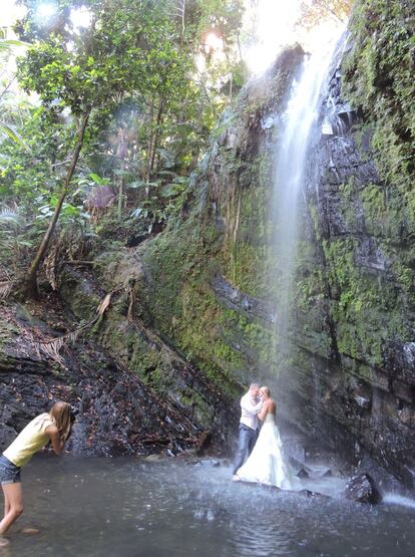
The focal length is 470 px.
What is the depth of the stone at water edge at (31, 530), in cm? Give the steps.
Edges: (21, 531), (39, 531)
Real size: about 18.1 cm
Apparent size = 39 - 21 = 18 px
Distance from the camera = focal length * real size / apparent size = 470 * 18.1 / 18 = 472.6 cm
